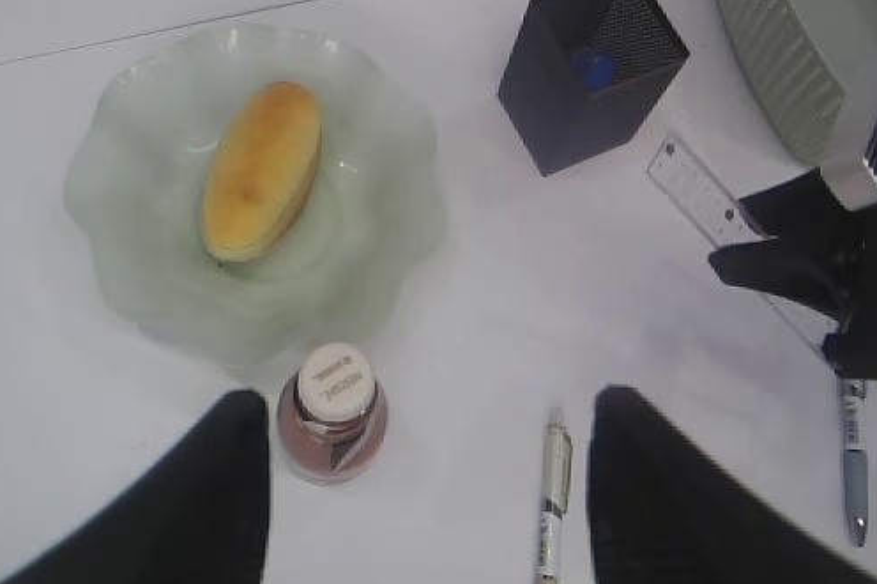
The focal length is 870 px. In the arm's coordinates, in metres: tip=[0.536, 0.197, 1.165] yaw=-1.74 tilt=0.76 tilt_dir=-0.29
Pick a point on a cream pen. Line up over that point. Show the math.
Cream pen: at (552, 535)
Spot straight below the gripper: (337, 545)
Offset right in the picture ≈ 0.122 m
Offset up in the picture ≈ 0.007 m
Picture right, in the arm's axes = (cos(yaw), sin(yaw)) = (cos(-1.74), sin(-1.74)) = (-0.168, -0.986)
Picture up, in the arm's axes = (-sin(yaw), cos(yaw)) = (0.986, -0.168)
Move = offset right × picture right + offset up × picture up = 0.122 × (-0.168, -0.986) + 0.007 × (0.986, -0.168) = (-0.014, -0.121) m
Goal = tip + move = (0.536, 0.197) + (-0.014, -0.121) = (0.522, 0.076) m
Distance to move = √((-0.014)² + (-0.121)²) = 0.122 m
Lined up before the move (within 0.02 m)? 0.122 ≥ 0.02, so no
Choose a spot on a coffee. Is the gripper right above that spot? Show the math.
Coffee: at (333, 411)
Spot straight below the gripper: (337, 545)
Offset right in the picture ≈ -0.009 m
Offset up in the picture ≈ 0.046 m
Picture right, in the arm's axes = (cos(yaw), sin(yaw)) = (cos(-1.74), sin(-1.74)) = (-0.168, -0.986)
Picture up, in the arm's axes = (-sin(yaw), cos(yaw)) = (0.986, -0.168)
Move = offset right × picture right + offset up × picture up = -0.009 × (-0.168, -0.986) + 0.046 × (0.986, -0.168) = (0.047, 0.001) m
Goal = tip + move = (0.536, 0.197) + (0.047, 0.001) = (0.583, 0.198) m
Distance to move = √(0.047² + 0.001²) = 0.047 m
Lined up (within 0.02 m)? 0.047 ≥ 0.02, so no
